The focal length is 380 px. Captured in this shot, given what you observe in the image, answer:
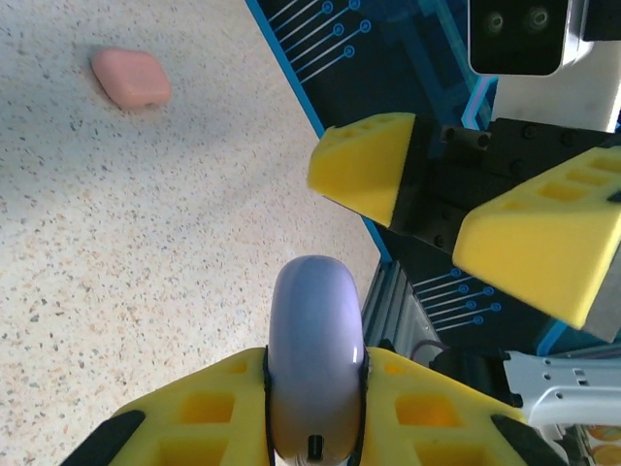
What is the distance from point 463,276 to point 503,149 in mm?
566

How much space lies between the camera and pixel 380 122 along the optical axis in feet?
0.587

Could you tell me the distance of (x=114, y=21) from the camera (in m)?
0.316

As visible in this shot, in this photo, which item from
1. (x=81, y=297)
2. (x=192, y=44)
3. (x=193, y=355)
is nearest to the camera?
(x=81, y=297)

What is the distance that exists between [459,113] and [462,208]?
0.461 meters

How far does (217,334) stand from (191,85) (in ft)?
0.802

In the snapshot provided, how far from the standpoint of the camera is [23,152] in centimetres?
21.8

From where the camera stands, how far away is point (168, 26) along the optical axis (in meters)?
0.376

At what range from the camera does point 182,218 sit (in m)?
0.304

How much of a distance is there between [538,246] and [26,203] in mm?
246

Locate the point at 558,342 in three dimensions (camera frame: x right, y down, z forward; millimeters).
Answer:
(447, 198, 673)

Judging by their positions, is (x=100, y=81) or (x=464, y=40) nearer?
(x=100, y=81)

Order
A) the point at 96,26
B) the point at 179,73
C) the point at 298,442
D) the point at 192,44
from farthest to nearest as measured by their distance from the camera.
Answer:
the point at 192,44 → the point at 179,73 → the point at 96,26 → the point at 298,442

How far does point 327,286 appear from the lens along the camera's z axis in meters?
0.079

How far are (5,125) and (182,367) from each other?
0.595ft

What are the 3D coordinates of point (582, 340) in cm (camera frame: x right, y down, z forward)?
(48.1, 19.0, 66.0)

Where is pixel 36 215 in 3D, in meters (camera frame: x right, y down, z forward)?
(-0.155, -0.010, 0.212)

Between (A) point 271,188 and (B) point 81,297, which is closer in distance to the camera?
(B) point 81,297

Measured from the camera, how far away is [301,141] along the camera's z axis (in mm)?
544

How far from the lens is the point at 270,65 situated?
546mm

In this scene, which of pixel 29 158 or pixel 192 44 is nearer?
pixel 29 158

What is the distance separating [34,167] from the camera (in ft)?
0.722

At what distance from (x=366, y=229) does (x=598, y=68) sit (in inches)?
19.46
